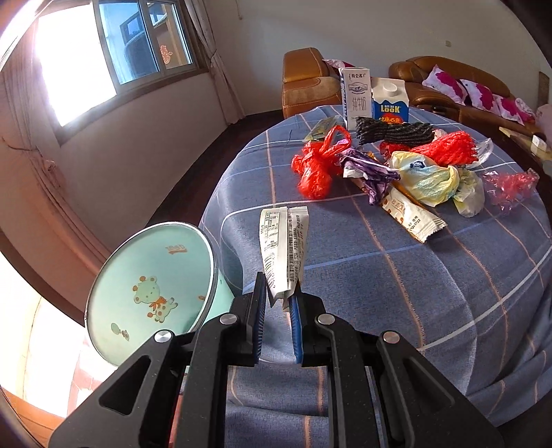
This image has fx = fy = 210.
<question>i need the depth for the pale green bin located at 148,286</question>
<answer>Approximately 322 millimeters.</answer>
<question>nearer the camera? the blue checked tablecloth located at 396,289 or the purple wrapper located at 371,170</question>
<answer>The blue checked tablecloth.</answer>
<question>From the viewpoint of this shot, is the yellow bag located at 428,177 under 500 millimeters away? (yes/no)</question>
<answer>Yes.</answer>
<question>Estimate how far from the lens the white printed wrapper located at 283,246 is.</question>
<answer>Approximately 121 millimeters.</answer>
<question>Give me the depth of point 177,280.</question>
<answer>Approximately 352 millimeters.</answer>
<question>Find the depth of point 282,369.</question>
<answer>Approximately 164 millimeters.</answer>
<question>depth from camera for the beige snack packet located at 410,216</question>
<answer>Approximately 177 millimeters.</answer>
